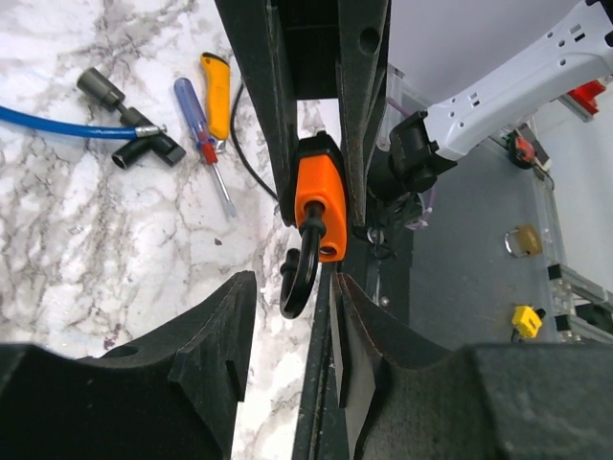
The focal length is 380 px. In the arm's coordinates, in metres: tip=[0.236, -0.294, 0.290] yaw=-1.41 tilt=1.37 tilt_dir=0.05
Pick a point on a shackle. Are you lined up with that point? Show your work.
Shackle: at (299, 278)
Where the gripper would land if lowered vertically: (292, 282)
Gap right in the picture ≈ -0.006 m
Gap up in the picture ≈ -0.005 m
Picture right, in the arm's axes = (cos(yaw), sin(yaw)) = (cos(-1.41), sin(-1.41)) = (0.160, -0.987)
Picture up, in the arm's axes = (-sin(yaw), cos(yaw)) = (0.987, 0.160)
Move = gap right * picture right + gap up * picture up = -0.006 * (0.160, -0.987) + (-0.005) * (0.987, 0.160) = (-0.006, 0.005) m
Target = tip + move = (0.236, -0.294) + (-0.006, 0.005) = (0.230, -0.289) m
Length of the move = sqrt((-0.006)^2 + 0.005^2) = 0.008 m
Lined up (within 0.02 m)? 0.008 < 0.02, so yes
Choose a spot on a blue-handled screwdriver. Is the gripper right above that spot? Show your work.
Blue-handled screwdriver: at (196, 129)
Where the gripper would land if lowered vertically: (292, 282)
Gap right in the picture ≈ -0.016 m
Gap up in the picture ≈ 0.268 m
Picture right, in the arm's axes = (cos(yaw), sin(yaw)) = (cos(-1.41), sin(-1.41)) = (0.160, -0.987)
Picture up, in the arm's axes = (-sin(yaw), cos(yaw)) = (0.987, 0.160)
Move = gap right * picture right + gap up * picture up = -0.016 * (0.160, -0.987) + 0.268 * (0.987, 0.160) = (0.262, 0.059) m
Target = tip + move = (0.236, -0.294) + (0.262, 0.059) = (0.498, -0.235) m
Length of the move = sqrt(0.262^2 + 0.059^2) = 0.269 m
Lined up (within 0.02 m)? 0.269 >= 0.02, so no
